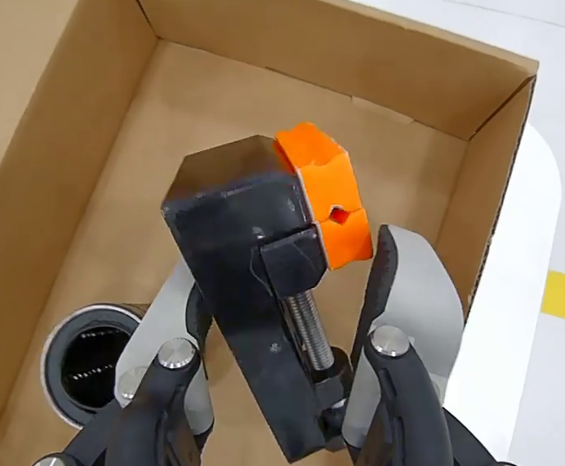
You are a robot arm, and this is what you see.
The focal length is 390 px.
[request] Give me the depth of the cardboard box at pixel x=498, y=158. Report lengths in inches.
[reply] Around 6.9 inches
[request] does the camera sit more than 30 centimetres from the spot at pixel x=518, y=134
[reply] No
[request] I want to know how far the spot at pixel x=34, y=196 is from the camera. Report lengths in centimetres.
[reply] Around 20.4 centimetres
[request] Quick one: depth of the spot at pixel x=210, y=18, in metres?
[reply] Around 0.214 metres
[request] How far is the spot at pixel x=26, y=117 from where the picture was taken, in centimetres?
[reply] Around 18.6 centimetres
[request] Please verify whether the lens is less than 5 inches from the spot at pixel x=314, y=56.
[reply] No
